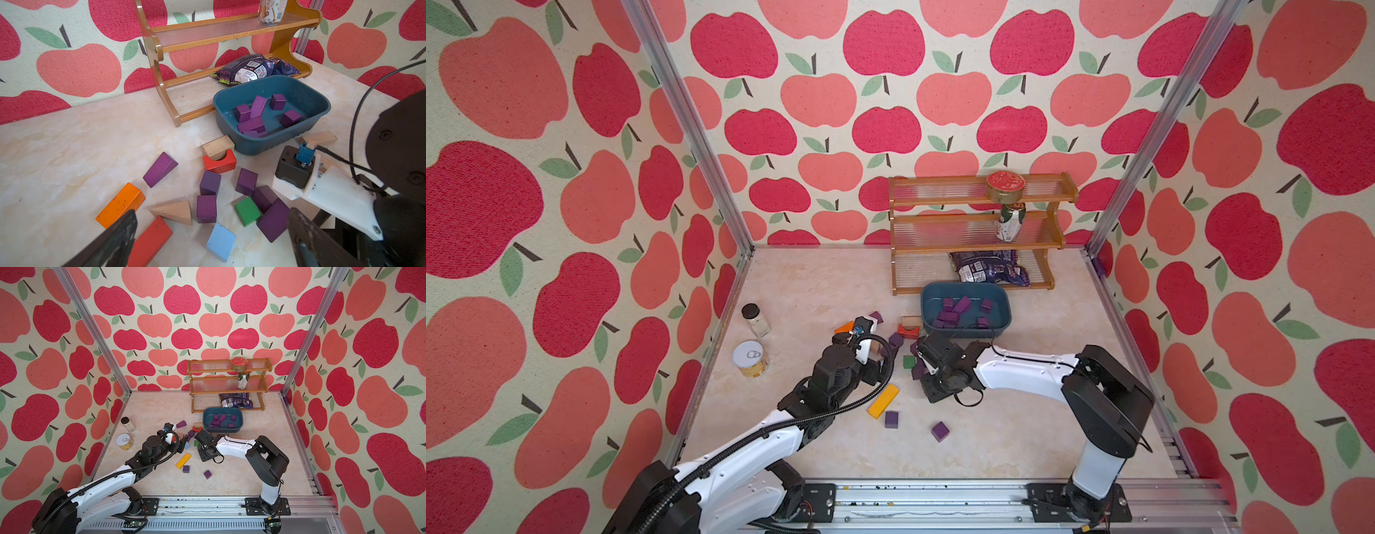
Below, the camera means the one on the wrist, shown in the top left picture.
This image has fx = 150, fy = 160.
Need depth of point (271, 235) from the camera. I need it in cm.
21.0 cm
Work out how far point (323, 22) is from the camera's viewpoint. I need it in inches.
24.4 in
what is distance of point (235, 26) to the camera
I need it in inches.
15.2 in
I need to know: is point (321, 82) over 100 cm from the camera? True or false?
False
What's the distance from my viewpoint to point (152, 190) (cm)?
26.7 cm
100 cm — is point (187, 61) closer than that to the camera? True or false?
True
